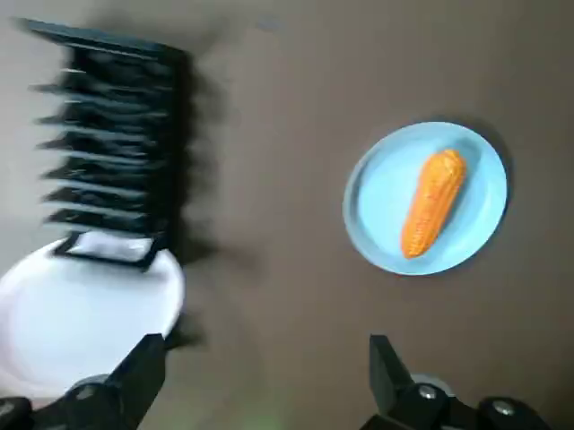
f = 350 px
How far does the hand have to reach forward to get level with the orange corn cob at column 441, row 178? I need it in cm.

The orange corn cob at column 441, row 178: 21.7 centimeters.

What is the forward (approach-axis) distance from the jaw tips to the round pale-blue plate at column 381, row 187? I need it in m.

Close to 0.264 meters.

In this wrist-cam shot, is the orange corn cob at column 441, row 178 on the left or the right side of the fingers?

Right, no doubt.

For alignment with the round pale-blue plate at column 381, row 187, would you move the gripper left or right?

The round pale-blue plate at column 381, row 187? right.

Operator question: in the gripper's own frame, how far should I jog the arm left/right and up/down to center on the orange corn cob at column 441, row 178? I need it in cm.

You'd move 16.8 centimeters to the right and 7.0 centimeters up.

